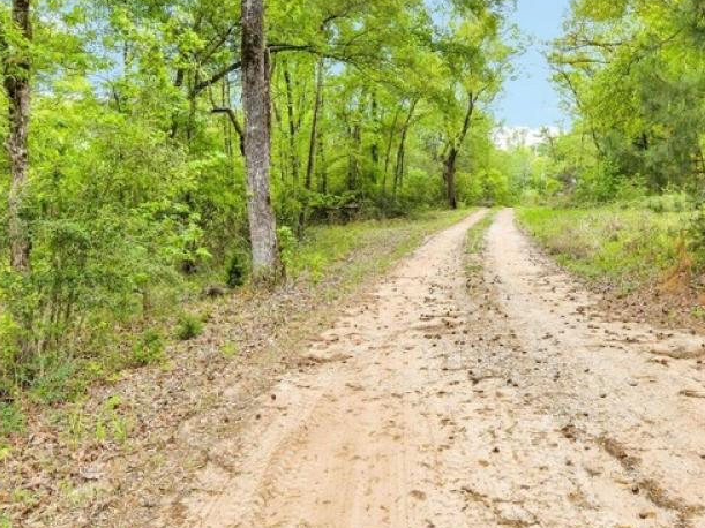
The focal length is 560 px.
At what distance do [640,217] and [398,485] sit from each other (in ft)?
38.4

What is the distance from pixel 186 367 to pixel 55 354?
1251 mm

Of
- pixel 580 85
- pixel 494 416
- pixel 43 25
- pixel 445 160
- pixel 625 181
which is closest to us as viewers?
pixel 494 416

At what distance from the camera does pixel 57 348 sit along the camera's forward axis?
655 centimetres

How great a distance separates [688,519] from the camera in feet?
10.1

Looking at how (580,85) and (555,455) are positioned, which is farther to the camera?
(580,85)

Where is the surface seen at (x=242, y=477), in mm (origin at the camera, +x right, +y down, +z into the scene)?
(-693, 1437, 4158)

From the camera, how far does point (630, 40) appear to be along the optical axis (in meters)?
13.9

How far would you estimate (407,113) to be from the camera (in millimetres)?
28022

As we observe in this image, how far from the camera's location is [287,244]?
14023mm

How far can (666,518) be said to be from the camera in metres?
3.11

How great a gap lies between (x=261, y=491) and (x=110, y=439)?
1.74m

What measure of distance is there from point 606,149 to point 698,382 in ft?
51.7

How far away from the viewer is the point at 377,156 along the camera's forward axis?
1181 inches

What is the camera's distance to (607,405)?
4657mm

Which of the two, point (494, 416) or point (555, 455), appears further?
point (494, 416)

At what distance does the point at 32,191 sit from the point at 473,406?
4830 mm

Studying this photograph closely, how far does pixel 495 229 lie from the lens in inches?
854

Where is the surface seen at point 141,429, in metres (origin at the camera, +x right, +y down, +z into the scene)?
(-1.69, 1.35, 5.18)

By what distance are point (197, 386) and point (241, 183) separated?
9272 mm

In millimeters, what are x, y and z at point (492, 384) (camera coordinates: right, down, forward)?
(1390, 1144, 5388)

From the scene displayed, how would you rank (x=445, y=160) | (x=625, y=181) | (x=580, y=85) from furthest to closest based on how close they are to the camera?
(x=445, y=160) → (x=580, y=85) → (x=625, y=181)
